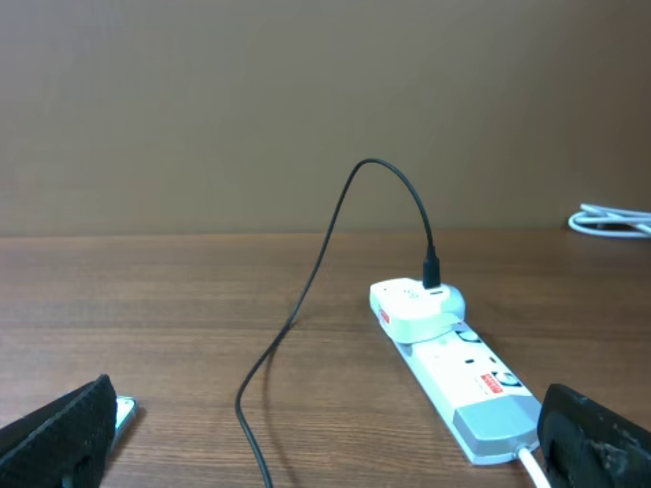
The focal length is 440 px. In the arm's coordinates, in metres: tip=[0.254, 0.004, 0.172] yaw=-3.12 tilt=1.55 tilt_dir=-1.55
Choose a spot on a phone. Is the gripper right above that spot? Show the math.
Phone: at (129, 418)
Spot straight below the gripper: below the picture
Offset right in the picture ≈ -0.156 m
Offset up in the picture ≈ 0.170 m
Picture right, in the arm's axes = (cos(yaw), sin(yaw)) = (cos(-3.12), sin(-3.12)) = (-1.000, -0.022)
Picture up, in the arm's axes = (-sin(yaw), cos(yaw)) = (0.022, -1.000)
Move = offset right * picture right + offset up * picture up = -0.156 * (-1.000, -0.022) + 0.170 * (0.022, -1.000) = (0.160, -0.167) m
Target = tip + move = (0.254, 0.004) + (0.160, -0.167) = (0.414, -0.163) m
Distance to move = sqrt(0.160^2 + (-0.167)^2) = 0.231 m
Lined up (within 0.02 m)? 0.231 >= 0.02, so no
